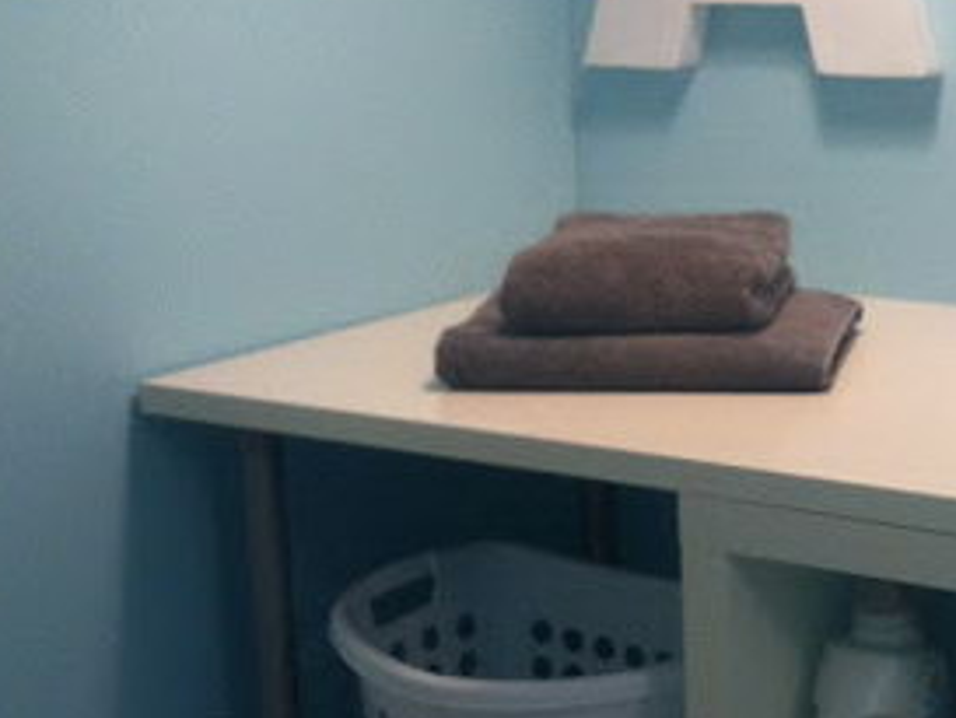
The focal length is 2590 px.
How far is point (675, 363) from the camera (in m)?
2.318
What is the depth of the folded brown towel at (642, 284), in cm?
233.4
